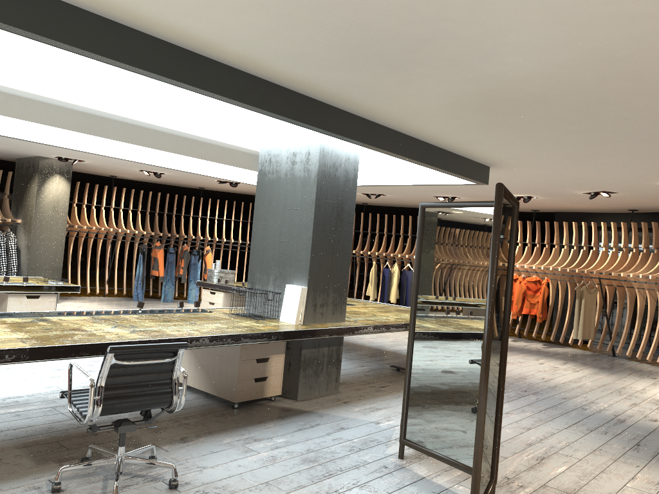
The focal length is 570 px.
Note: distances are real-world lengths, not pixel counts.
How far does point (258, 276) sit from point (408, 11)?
3600 millimetres

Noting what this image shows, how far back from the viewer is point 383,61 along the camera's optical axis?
3.85 metres

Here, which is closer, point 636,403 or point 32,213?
point 636,403

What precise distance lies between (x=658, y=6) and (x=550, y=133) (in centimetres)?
275

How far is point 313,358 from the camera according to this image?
5.68 meters

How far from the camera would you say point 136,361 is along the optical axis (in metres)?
3.20

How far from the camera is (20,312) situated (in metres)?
4.61

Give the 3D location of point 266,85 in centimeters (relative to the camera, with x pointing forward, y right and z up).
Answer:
(452, -50, 120)

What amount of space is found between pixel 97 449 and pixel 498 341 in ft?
8.19

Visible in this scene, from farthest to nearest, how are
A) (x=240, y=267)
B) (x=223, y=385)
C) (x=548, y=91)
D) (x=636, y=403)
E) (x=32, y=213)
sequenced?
(x=240, y=267) → (x=32, y=213) → (x=636, y=403) → (x=223, y=385) → (x=548, y=91)

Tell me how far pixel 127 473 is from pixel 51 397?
1842 mm

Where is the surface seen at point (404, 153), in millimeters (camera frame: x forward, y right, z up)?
(6025, 792, 885)

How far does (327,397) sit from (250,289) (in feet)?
4.42

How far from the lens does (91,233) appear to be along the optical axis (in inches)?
477

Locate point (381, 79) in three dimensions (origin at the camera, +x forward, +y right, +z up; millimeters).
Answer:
(4241, 390, 1173)

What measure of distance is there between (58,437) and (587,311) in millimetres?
9231

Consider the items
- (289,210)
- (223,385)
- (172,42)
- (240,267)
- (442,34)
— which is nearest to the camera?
(442,34)

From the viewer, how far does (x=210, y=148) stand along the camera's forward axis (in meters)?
7.64

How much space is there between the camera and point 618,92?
405cm

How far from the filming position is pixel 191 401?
5.18 meters

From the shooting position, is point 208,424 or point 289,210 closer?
point 208,424

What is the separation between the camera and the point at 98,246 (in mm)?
12908

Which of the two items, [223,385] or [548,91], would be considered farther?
[223,385]
